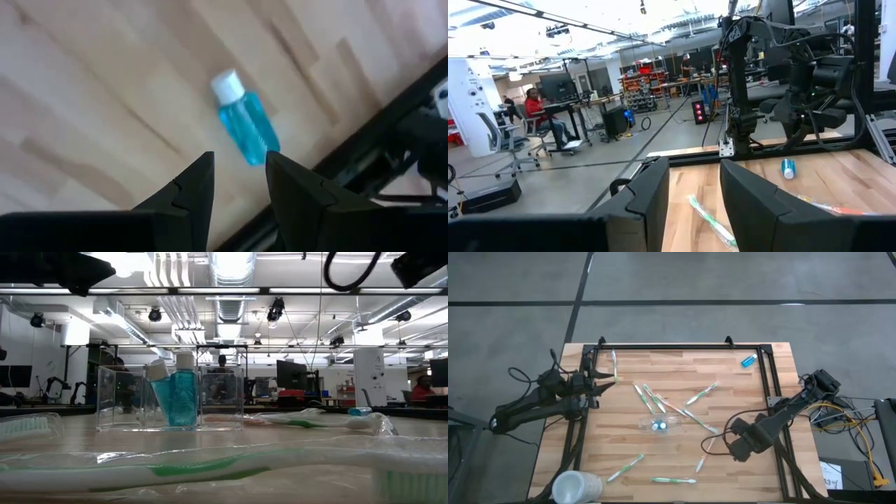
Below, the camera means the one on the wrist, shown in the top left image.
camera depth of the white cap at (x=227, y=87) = 17.8 cm
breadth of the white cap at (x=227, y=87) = 2.2 cm
